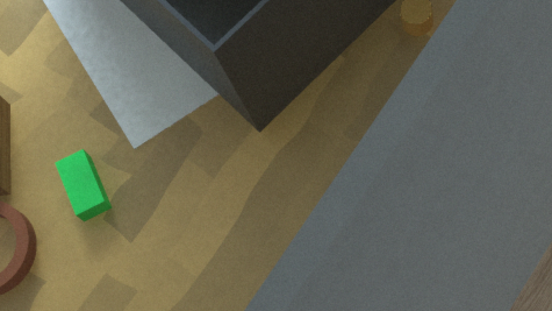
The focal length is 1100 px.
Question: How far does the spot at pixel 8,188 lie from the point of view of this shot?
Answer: 1.24 m

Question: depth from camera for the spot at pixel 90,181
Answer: 1.20 m

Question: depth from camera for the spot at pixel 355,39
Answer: 1.22 m

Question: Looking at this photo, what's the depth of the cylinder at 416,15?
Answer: 1.19 m

